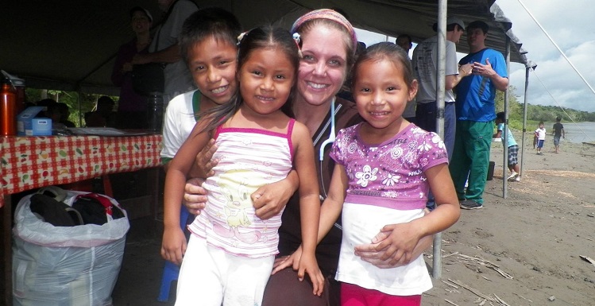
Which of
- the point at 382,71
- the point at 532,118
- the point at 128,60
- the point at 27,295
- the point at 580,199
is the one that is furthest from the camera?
the point at 532,118

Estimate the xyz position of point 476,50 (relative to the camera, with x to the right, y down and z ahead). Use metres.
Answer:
(2.38, -1.36, 5.01)

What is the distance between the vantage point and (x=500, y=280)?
3.11 metres

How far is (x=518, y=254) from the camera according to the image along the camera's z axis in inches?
145

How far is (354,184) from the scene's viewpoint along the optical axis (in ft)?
4.79

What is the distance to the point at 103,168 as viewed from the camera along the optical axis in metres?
2.60

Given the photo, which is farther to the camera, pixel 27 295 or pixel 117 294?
pixel 117 294

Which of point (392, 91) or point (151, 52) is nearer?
point (392, 91)

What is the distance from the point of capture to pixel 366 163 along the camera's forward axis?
1.44m

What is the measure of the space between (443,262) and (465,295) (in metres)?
0.56

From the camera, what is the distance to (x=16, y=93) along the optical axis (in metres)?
2.26

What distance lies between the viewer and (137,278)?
2.80 meters

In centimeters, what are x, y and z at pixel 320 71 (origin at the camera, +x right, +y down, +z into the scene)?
(9, -33, 153)

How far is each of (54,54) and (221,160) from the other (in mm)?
7549

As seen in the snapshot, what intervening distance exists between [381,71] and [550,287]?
277cm

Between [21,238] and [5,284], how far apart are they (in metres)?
0.54

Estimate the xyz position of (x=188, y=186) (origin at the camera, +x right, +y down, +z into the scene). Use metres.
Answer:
(-0.43, 0.13, 1.49)

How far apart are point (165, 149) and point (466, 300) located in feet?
7.70

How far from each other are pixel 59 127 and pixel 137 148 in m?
0.54

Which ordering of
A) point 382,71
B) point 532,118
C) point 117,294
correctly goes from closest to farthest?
point 382,71
point 117,294
point 532,118

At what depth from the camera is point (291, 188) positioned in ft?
4.55

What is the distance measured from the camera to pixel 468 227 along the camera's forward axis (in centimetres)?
439

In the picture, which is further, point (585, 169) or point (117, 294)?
point (585, 169)
